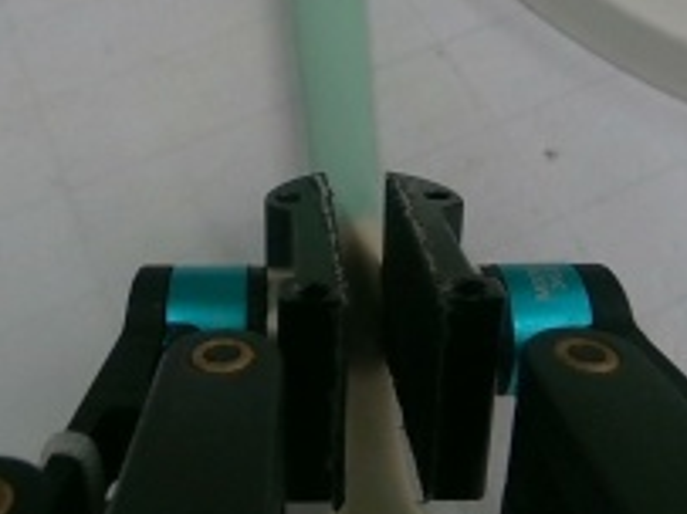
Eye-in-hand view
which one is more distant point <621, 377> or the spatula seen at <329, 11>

The more distant is the spatula seen at <329, 11>.

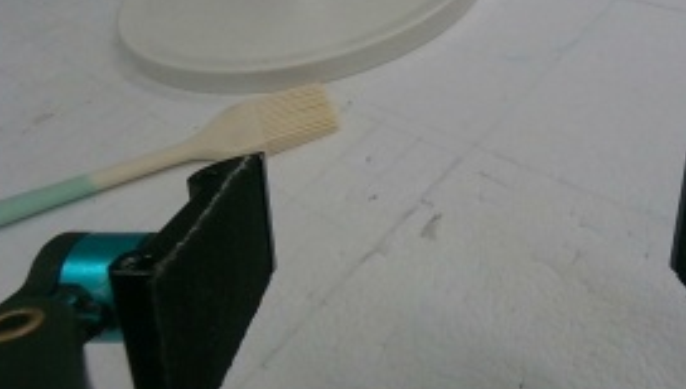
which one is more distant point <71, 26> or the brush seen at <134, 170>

The more distant is point <71, 26>.

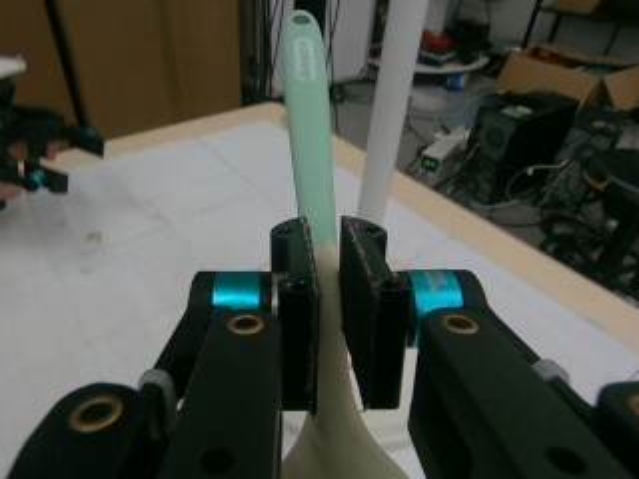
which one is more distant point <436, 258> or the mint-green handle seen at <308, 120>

The more distant is point <436, 258>.

